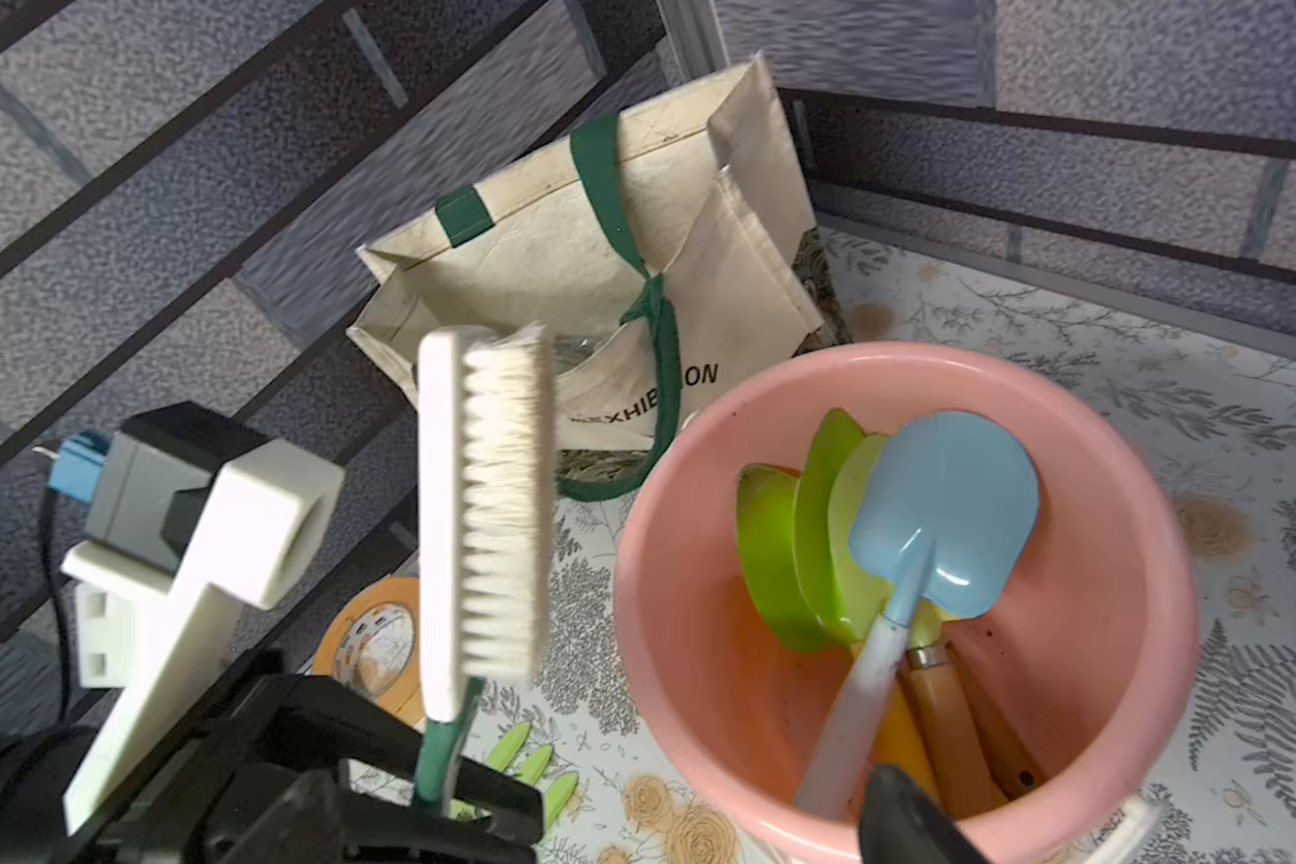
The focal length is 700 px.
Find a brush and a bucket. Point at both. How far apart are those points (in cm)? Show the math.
Brush: pixel (486, 518), depth ≈ 16.4 cm
Bucket: pixel (1094, 602), depth ≈ 29.1 cm
Difference in the image plane ≈ 24.0 cm
Depth difference = 29.1 − 16.4 = 12.7 cm
Straight-line distance = √(difference in the image plane² + depth difference²) = √(24.0² + 12.7²) = 27.2 cm
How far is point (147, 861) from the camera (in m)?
0.147
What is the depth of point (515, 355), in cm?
15.9
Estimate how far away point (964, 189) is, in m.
0.582
